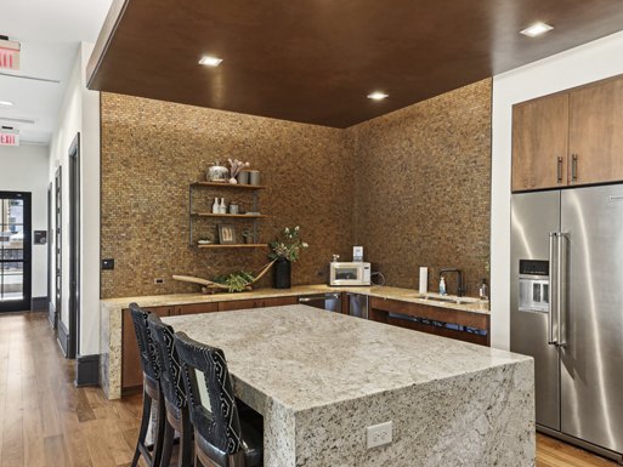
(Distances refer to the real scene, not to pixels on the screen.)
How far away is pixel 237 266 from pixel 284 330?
9.18 feet

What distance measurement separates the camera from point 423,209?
526cm

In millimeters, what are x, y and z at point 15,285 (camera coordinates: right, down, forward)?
(-5551, 979, 9061)

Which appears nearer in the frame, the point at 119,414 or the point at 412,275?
the point at 119,414

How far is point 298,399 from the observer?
1.60 meters

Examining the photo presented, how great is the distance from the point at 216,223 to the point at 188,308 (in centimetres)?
117

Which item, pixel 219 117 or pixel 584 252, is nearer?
pixel 584 252

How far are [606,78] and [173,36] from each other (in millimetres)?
2742

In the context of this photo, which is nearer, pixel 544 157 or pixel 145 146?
pixel 544 157

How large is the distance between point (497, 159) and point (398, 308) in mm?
1689

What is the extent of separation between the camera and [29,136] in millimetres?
8516

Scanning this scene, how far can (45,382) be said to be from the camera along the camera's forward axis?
185 inches

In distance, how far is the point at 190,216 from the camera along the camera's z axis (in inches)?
204

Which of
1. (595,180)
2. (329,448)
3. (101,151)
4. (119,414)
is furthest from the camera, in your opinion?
(101,151)

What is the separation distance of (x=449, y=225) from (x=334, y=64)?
7.43 ft

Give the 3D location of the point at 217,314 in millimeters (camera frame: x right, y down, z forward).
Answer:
(-651, 566, 3381)

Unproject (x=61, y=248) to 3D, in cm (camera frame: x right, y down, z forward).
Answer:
(-354, 21, 685)

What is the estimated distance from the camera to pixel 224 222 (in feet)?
17.8

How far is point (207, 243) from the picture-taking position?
5.10 m

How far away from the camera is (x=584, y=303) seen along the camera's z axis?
10.7 ft

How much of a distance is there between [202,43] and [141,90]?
1.16 m

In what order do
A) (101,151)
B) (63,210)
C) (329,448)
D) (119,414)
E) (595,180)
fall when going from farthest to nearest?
1. (63,210)
2. (101,151)
3. (119,414)
4. (595,180)
5. (329,448)

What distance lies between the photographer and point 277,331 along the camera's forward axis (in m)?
2.78
